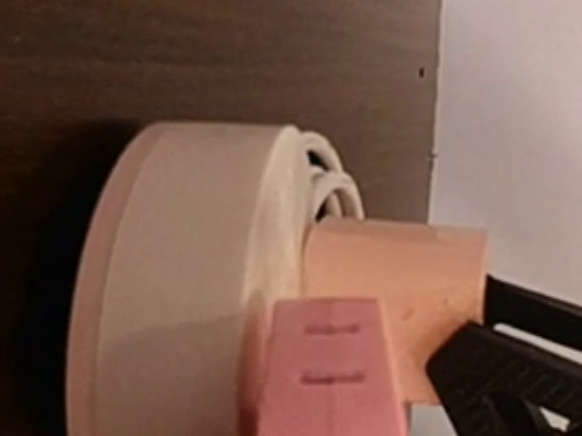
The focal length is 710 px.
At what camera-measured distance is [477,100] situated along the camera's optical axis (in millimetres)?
561

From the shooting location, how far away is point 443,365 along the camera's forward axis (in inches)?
6.01

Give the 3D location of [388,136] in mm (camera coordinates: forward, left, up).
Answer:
(381, -53, 44)

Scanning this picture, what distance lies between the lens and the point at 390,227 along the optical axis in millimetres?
171

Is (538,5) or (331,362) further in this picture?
(538,5)

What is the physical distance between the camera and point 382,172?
377 millimetres

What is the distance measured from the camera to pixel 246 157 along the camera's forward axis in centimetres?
12.2

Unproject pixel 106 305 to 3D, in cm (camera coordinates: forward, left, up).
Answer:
(10.7, 2.8, -1.4)

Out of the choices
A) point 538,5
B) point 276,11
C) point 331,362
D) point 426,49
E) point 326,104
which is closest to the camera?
point 331,362

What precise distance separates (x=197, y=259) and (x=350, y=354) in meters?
0.031

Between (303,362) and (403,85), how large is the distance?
0.337 metres

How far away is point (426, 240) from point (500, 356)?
33 millimetres

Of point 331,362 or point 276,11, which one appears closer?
point 331,362

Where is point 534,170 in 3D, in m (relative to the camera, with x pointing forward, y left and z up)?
(0.554, -0.197, 0.038)

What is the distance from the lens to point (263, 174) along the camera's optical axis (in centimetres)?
11.9

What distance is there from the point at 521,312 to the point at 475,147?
407mm

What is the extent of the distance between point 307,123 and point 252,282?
158 millimetres

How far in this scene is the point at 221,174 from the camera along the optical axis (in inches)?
4.65

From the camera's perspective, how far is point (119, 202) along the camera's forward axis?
114 millimetres

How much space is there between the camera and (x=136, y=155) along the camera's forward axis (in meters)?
0.123

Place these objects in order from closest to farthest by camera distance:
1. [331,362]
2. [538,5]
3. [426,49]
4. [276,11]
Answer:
[331,362]
[276,11]
[426,49]
[538,5]

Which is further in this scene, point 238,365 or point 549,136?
point 549,136
